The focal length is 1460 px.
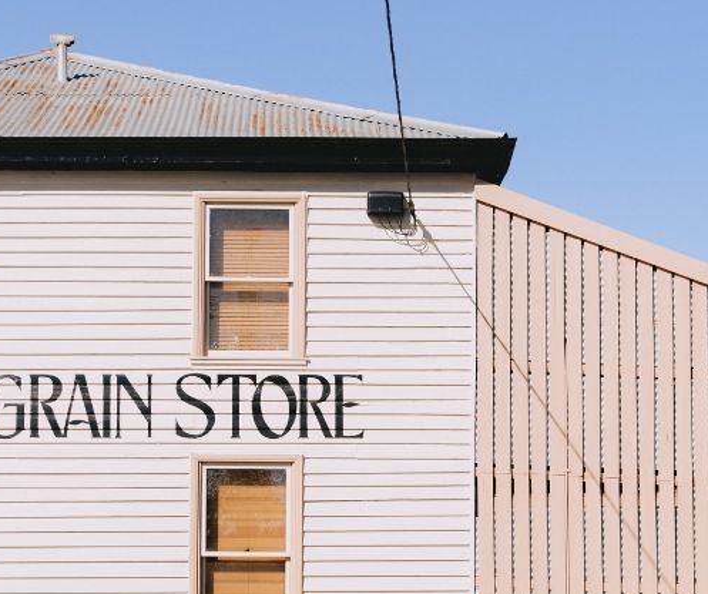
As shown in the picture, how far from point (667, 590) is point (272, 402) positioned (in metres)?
4.24

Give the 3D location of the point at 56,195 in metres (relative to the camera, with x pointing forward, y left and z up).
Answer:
(14.49, 2.95, 1.00)

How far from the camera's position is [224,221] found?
47.9 feet

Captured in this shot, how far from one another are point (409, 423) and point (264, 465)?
1480mm

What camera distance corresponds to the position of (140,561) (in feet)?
46.0

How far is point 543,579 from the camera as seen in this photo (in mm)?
14140

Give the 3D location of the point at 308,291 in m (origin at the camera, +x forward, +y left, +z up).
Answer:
(14.42, 0.45, 0.06)

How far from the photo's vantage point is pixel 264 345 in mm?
14454

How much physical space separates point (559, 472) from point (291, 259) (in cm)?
337

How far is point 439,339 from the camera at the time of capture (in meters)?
14.4

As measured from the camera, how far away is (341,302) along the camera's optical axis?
47.2 feet

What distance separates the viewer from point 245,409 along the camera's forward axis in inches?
562

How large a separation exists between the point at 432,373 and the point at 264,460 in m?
1.86

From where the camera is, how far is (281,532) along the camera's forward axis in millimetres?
14230

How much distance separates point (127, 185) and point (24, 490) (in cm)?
316

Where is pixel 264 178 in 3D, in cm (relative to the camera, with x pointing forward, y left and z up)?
(1456, 89, 118)

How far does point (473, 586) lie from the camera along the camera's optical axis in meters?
14.0

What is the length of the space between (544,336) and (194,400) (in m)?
3.51
